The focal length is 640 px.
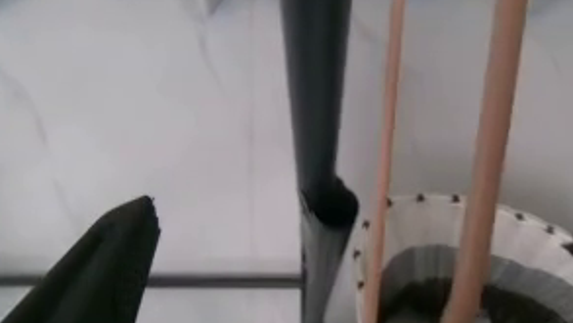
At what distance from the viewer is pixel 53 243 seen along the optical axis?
1093 millimetres

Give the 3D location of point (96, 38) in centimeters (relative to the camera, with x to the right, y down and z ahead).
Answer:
(-34.4, -22.3, 121.9)

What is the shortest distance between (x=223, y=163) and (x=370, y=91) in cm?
30.1

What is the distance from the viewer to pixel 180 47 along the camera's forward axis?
1.211 meters

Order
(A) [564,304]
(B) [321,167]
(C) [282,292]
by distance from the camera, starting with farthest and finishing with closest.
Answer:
(C) [282,292] → (A) [564,304] → (B) [321,167]

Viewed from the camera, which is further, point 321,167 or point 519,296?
point 519,296

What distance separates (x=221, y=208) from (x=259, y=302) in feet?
0.584

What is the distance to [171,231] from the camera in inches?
43.13

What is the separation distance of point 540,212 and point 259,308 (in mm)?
542

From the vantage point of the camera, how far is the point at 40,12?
48.63 inches

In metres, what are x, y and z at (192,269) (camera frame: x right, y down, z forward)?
(-0.158, 0.184, 1.076)

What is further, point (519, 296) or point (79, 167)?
point (79, 167)

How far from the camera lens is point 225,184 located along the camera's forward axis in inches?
44.29

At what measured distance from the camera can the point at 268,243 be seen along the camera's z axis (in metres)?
1.088

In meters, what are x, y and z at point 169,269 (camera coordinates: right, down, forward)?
(-0.197, 0.184, 1.075)

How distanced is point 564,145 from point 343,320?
0.538m

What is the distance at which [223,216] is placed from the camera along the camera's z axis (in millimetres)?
1106

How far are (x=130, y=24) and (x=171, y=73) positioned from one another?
125 millimetres

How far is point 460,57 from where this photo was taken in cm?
120.1

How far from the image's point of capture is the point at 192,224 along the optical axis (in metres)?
1.102

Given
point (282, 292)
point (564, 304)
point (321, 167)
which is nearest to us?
point (321, 167)

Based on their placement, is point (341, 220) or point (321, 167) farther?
point (341, 220)

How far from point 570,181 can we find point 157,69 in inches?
31.20
